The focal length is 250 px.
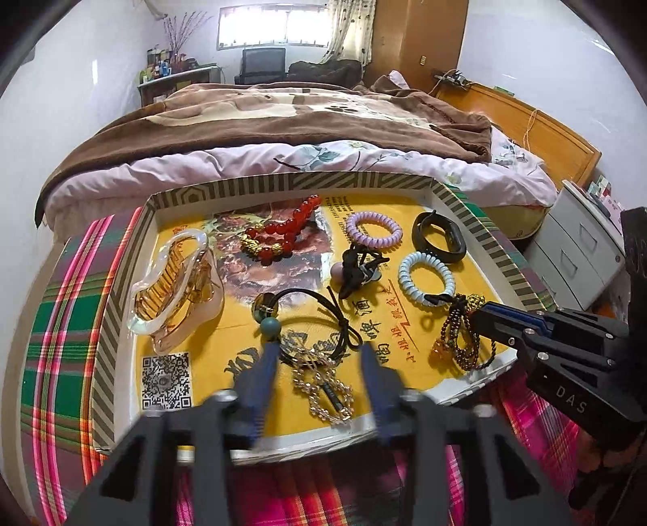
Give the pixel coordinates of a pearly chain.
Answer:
[323,384]

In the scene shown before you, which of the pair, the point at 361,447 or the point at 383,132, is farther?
the point at 383,132

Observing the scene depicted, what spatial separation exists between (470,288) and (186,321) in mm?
231

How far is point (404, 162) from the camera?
0.52 m

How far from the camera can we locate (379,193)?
272mm

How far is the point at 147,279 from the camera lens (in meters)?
0.13

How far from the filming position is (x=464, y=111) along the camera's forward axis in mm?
1283

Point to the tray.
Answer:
[282,184]

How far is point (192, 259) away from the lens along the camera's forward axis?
132 mm

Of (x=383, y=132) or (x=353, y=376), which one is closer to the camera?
(x=353, y=376)

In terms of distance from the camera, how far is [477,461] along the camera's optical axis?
0.154 ft

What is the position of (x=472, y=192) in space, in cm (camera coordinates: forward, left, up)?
(59.0, -44.0, 26.3)

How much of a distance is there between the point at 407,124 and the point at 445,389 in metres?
1.02

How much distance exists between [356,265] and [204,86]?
1807 millimetres

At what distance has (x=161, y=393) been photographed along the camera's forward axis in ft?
0.39

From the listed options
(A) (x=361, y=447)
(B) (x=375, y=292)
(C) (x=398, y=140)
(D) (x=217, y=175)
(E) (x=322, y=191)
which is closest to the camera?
(A) (x=361, y=447)

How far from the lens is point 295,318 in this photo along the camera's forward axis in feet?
0.54

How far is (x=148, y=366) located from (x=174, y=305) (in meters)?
0.06

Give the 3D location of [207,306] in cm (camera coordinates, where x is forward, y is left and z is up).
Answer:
(14.8, 7.3, -1.5)
